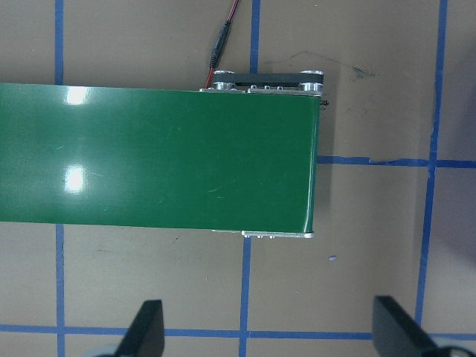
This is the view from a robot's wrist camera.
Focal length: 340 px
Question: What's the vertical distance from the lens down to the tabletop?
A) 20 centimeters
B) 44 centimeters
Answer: B

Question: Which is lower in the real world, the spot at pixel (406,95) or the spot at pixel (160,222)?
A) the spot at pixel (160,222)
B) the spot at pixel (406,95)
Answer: B

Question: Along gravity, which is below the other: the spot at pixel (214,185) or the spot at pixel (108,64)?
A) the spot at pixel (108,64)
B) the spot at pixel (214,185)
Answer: A

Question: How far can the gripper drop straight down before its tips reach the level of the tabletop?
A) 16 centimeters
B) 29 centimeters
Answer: B

